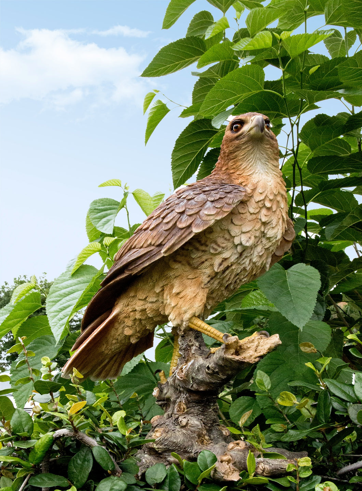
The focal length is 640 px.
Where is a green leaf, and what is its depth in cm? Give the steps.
Pixel: (292, 354)
Edge pixels: (262, 407), (310, 320)
Span in pixels = sqrt((310 - 262)^2 + (407 - 320)^2) = 99 px
True span: about 13.6 cm
Depth = focal length * true span / span in pixels = 640 * 13.6 / 99 = 87.9 cm
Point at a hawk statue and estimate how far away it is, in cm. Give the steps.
Pixel: (190, 251)
Edge pixels: (69, 375), (277, 144)
Span in pixels = sqrt((277 - 69)^2 + (375 - 144)^2) = 311 px
True span: about 40.1 cm
Depth = focal length * true span / span in pixels = 640 * 40.1 / 311 = 82.5 cm
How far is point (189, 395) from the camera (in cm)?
77.9
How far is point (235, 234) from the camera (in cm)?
80.0
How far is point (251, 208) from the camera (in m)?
0.81
